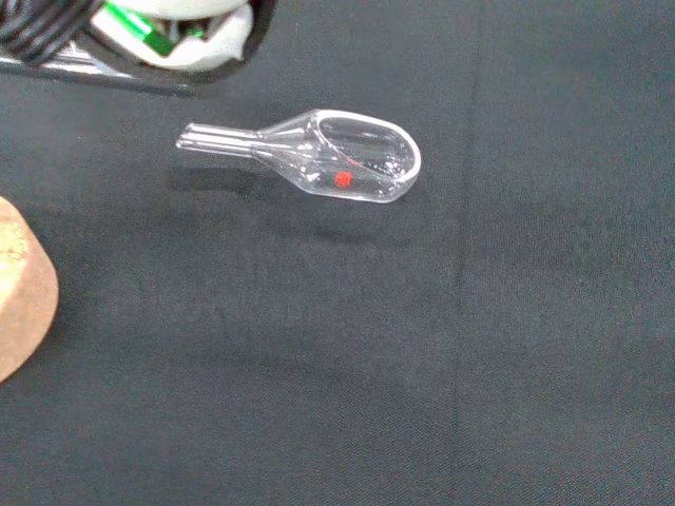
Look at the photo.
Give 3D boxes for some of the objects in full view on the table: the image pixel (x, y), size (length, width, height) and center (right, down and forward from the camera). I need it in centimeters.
clear glass funnel: [340, 154], [10.5, 2.9, 2.8], [-1.8, -4.4, 28.0] cm

